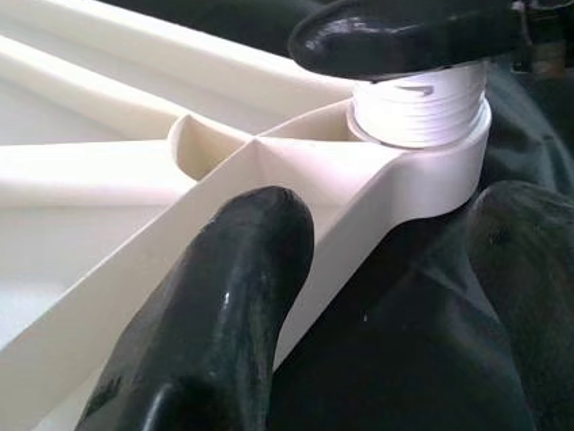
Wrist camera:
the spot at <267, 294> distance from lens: 7.4 cm
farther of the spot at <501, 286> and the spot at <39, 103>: the spot at <39, 103>
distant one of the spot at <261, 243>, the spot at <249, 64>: the spot at <249, 64>
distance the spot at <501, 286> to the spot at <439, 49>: 8.4 cm
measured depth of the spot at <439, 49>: 14.6 cm
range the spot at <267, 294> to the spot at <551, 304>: 3.7 cm
